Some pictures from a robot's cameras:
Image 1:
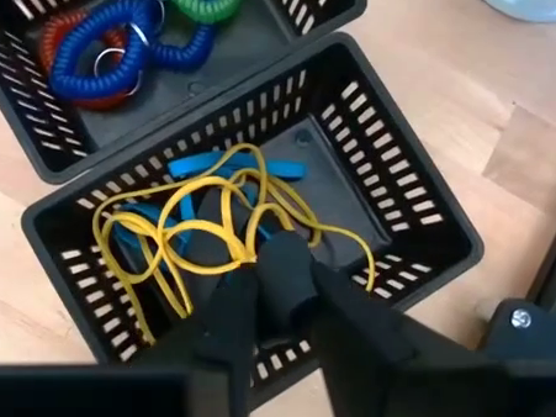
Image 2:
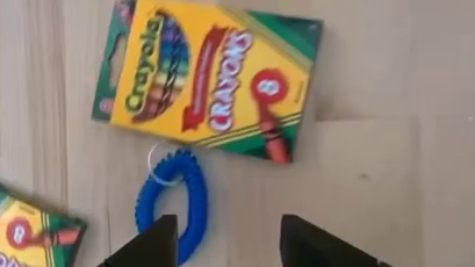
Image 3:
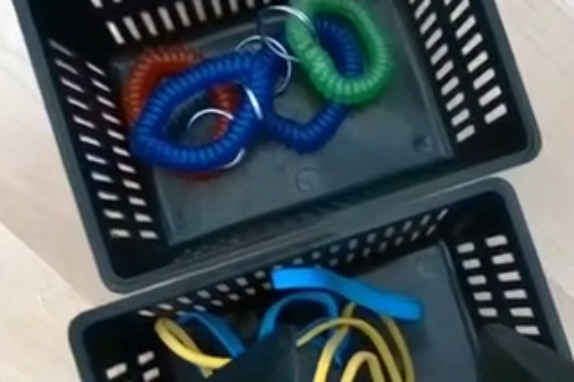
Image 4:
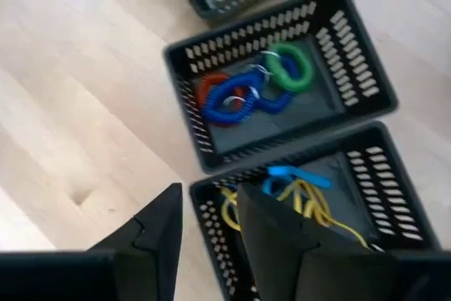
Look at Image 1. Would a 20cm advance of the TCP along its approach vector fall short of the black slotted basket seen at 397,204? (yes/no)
No.

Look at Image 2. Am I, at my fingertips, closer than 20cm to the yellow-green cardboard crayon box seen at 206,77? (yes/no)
Yes.

